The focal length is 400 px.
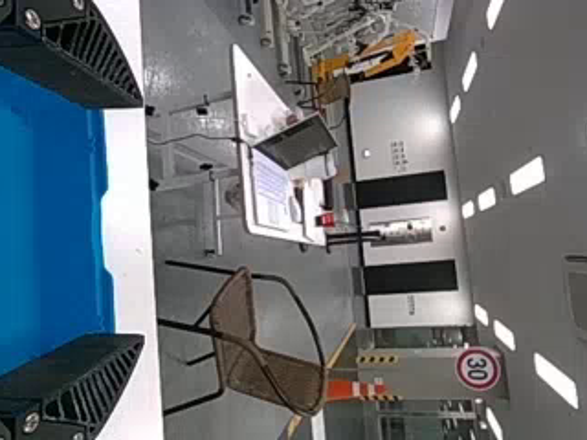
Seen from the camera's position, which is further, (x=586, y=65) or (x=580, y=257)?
(x=580, y=257)

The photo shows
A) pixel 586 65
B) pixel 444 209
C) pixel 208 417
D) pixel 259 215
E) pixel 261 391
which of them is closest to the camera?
pixel 259 215

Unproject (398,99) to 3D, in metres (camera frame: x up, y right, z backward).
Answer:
(2.445, 2.138, -8.082)

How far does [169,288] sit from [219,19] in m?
2.131

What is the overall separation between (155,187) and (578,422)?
5.031 meters

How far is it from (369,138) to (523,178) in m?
3.798

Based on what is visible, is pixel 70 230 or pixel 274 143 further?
pixel 274 143

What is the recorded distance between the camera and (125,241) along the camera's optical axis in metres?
0.541

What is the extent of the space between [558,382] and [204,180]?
16.662 feet

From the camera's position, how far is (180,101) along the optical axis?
7.744 ft

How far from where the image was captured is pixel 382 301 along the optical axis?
9316 millimetres

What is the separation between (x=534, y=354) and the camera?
532.2 centimetres

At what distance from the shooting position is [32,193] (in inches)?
15.92

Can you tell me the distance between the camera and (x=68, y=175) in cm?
40.2

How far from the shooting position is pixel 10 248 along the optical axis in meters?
0.377

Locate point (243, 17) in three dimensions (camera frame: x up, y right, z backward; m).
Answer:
(1.738, -0.432, -3.380)

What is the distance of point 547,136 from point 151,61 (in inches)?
160.67

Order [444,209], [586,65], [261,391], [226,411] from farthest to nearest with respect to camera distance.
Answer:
[444,209], [586,65], [226,411], [261,391]

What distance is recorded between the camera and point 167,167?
1.386m

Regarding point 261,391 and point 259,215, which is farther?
point 261,391

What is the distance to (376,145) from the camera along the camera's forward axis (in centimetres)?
840.9

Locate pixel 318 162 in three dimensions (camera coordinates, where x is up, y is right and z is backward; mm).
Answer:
(235, 100, -1618)

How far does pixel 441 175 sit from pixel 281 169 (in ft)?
24.917
